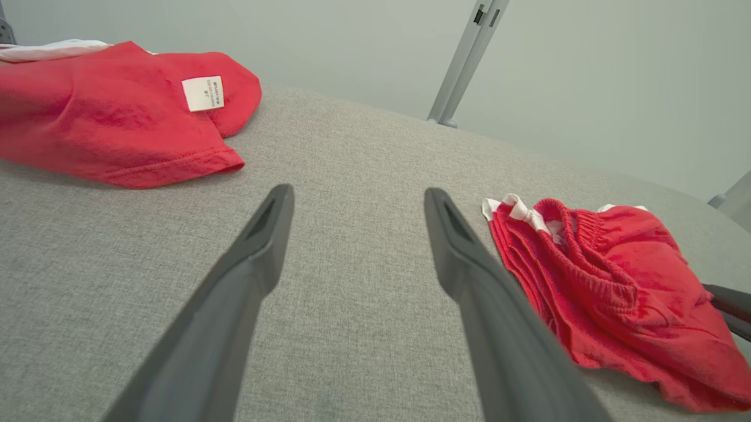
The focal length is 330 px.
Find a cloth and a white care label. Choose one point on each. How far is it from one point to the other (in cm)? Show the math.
Cloth: at (72, 105), depth ≈ 18.6 cm
White care label: at (204, 88), depth ≈ 25.7 cm
Difference in the image plane ≈ 5.5 cm
Depth difference = 25.7 - 18.6 = 7.1 cm
Straight-line distance = sqrt(difference in the image plane^2 + depth difference^2) = sqrt(5.5^2 + 7.1^2) = 9.0 cm
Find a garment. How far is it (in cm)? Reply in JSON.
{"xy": [620, 299], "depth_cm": 19.0}
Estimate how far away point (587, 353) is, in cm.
18.7
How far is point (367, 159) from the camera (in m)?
0.318
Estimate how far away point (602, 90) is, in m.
0.739
